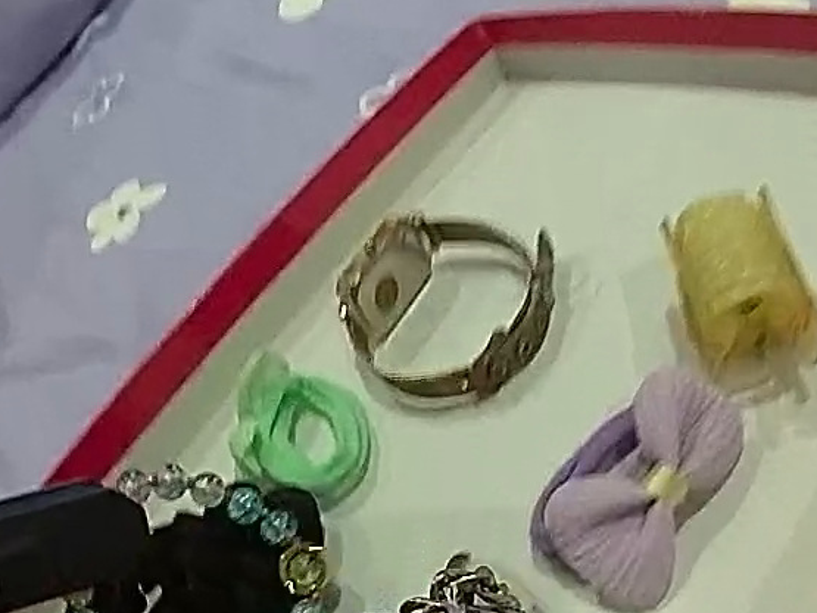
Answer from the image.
Question: Which side, right or left, should the arm veer to avoid clipping the purple bow at (644, 503)?
Answer: left

Question: If the camera wanted to lean toward the red-rimmed tray at (776, 31), which way would it lean, left or right?
Answer: right

Question: Compared with the watch at (452, 311), which side edge of the frame is the purple bow at (644, 503) farther from, left or right?
Answer: left

Question: After a horizontal flip (left swapped with right), which half of the image would the part of the red-rimmed tray at (776, 31) be in, right or left?
Answer: left

